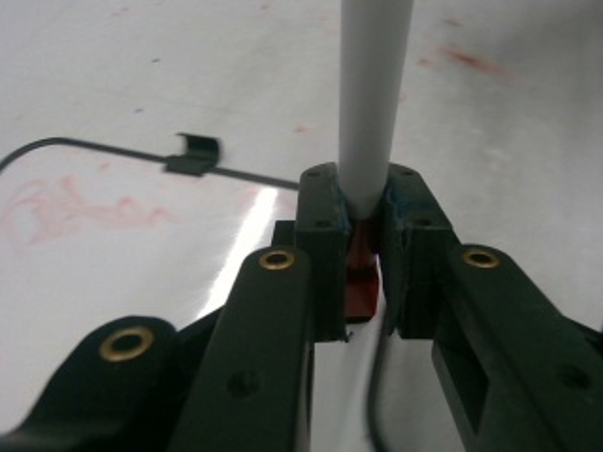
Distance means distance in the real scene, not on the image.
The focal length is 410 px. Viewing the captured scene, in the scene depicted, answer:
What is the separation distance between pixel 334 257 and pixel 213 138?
10.3 centimetres

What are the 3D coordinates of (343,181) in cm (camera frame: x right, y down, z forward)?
(1.0, -1.0, 9.5)

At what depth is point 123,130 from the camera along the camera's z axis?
18.2 cm

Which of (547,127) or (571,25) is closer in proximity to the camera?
(547,127)

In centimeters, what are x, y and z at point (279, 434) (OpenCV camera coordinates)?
(-0.2, 2.3, 4.5)

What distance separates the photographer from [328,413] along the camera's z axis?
0.356 ft

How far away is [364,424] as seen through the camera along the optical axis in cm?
10.6

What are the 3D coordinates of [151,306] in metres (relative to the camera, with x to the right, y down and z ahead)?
(-0.046, 0.025, 0.131)

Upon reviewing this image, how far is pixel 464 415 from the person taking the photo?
0.227ft

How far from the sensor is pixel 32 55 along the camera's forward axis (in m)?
0.220

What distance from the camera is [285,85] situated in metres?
0.191

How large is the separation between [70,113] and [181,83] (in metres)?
0.051

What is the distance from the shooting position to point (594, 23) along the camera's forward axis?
20.2cm

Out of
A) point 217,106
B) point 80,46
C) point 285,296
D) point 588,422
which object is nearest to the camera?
point 588,422

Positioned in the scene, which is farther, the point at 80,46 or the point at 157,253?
the point at 80,46

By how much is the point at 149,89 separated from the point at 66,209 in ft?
0.238

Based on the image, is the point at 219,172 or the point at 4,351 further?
the point at 219,172

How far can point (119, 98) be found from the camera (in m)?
0.194

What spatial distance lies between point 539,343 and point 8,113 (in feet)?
0.745

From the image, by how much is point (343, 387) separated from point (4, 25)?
0.266 meters

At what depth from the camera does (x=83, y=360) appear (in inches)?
2.31

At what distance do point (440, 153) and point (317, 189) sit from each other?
83 millimetres

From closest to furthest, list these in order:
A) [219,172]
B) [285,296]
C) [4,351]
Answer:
[285,296] < [4,351] < [219,172]
